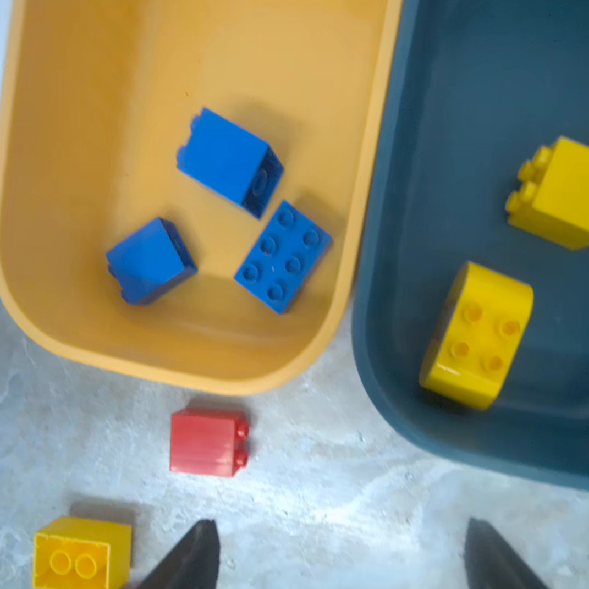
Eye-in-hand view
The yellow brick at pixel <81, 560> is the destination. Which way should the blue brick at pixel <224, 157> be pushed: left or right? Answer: left
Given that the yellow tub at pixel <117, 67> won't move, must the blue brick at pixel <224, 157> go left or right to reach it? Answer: left
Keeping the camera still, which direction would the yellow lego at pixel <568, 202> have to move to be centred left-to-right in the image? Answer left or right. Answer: left
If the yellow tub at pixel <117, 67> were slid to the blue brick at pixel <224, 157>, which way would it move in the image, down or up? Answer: down
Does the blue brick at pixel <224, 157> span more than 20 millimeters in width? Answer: Yes
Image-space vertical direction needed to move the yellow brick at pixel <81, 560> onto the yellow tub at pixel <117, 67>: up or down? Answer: up
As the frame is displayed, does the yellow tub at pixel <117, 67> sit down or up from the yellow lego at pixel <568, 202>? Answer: up
